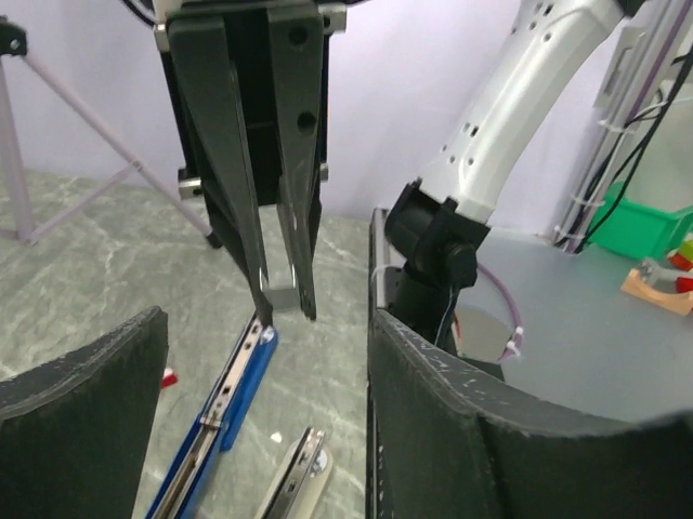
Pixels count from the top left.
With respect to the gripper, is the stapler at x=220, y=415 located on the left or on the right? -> left
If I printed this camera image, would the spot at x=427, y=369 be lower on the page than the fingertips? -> yes
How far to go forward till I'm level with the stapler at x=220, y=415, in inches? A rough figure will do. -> 2 inches
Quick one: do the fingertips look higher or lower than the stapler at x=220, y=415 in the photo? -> higher
